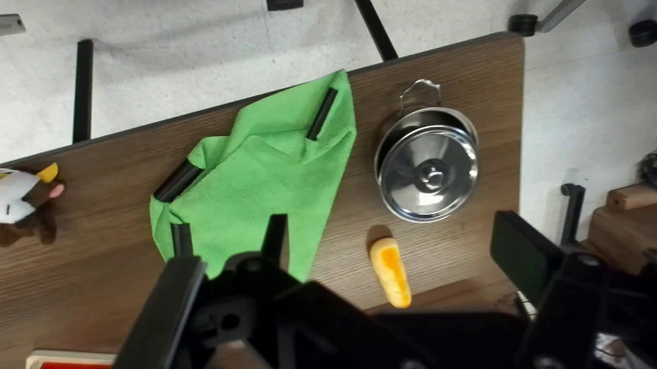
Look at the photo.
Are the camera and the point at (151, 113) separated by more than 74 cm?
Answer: yes
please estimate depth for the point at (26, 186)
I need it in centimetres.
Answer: around 30.5 cm
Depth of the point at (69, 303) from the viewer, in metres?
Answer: around 0.389 m
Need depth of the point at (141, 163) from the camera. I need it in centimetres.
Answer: around 33.5 cm
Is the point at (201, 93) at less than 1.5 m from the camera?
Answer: yes
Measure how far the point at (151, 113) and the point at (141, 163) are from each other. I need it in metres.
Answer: around 0.672 m
